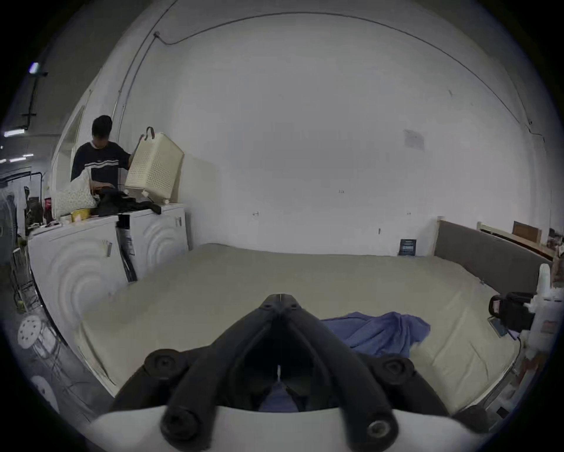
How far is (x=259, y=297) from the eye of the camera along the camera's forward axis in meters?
0.633

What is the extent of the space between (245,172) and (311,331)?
1278 millimetres

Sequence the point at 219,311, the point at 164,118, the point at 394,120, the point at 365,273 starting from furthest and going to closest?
the point at 164,118 → the point at 394,120 → the point at 365,273 → the point at 219,311

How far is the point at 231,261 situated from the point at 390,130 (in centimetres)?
152.7

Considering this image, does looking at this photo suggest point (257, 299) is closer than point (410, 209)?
Yes

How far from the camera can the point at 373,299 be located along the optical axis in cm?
60.3

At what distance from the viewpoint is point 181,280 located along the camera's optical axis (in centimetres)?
69.9

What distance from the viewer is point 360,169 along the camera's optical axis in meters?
1.104

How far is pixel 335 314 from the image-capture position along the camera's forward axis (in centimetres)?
53.2

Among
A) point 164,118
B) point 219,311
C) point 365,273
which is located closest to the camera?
point 219,311

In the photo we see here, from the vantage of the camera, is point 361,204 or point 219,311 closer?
point 219,311

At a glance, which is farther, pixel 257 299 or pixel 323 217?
pixel 323 217

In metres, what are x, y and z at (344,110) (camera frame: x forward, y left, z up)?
(1.027, -0.480, 0.892)

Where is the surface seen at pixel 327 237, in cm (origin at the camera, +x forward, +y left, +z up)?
(122.6, -33.9, -8.0)

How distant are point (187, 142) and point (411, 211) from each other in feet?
6.662

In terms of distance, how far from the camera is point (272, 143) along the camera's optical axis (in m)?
1.151

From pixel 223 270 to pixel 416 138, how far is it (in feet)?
5.736

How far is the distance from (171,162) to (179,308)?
3.945 feet

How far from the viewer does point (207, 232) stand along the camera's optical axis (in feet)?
4.463

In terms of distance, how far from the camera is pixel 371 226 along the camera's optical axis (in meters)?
1.166

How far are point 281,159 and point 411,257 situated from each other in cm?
125.9

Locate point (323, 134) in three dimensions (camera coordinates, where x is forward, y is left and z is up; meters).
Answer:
(1.090, -0.307, 0.685)

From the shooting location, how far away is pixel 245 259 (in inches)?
40.05
